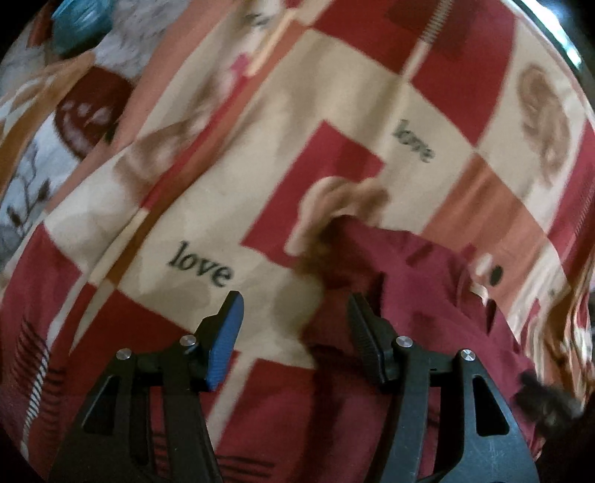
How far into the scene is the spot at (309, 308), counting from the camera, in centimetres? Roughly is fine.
Roughly 18 centimeters from the viewpoint.
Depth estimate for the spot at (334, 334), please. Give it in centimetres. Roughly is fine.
About 14 centimeters.
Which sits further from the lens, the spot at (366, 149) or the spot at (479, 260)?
Farther: the spot at (479, 260)
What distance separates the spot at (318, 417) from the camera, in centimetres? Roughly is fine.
12 centimeters.
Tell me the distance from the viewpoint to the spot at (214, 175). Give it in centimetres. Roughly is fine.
It's about 19 centimeters away.
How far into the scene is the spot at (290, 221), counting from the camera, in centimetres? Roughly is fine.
Approximately 21 centimeters.
